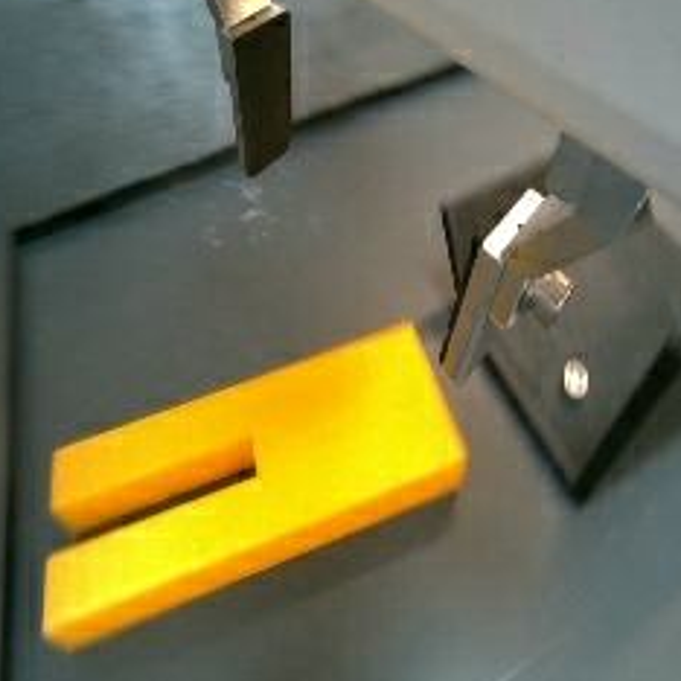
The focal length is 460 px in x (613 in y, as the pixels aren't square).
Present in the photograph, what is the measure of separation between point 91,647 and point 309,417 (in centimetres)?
9.9

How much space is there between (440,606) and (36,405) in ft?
0.618

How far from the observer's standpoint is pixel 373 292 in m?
0.235

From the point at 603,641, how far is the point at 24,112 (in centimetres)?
33.2

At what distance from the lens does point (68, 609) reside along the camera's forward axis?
0.477 ft

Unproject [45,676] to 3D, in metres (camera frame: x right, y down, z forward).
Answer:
(-0.103, 0.088, 0.154)

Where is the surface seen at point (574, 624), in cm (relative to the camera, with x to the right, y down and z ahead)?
(8.2, 7.4, 16.2)

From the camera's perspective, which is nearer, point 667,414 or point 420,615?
point 420,615

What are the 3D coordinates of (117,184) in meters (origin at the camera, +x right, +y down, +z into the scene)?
(-0.132, -0.069, 0.263)

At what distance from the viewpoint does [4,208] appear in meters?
0.247

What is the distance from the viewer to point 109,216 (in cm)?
26.7

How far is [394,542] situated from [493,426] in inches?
2.32

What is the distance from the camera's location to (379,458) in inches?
6.69

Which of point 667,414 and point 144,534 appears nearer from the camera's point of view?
point 144,534

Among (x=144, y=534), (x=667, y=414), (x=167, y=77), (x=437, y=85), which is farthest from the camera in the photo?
(x=437, y=85)

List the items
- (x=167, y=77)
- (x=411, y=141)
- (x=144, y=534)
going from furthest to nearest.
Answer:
(x=411, y=141), (x=167, y=77), (x=144, y=534)

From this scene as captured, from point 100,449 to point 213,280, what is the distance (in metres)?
0.091

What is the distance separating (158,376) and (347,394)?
9.4 centimetres

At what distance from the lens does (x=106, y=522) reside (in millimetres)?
176

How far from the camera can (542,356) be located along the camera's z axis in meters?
0.207

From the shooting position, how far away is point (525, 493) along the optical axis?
18.4 centimetres

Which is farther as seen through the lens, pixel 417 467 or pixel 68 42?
pixel 68 42

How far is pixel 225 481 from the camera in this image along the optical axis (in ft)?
0.607
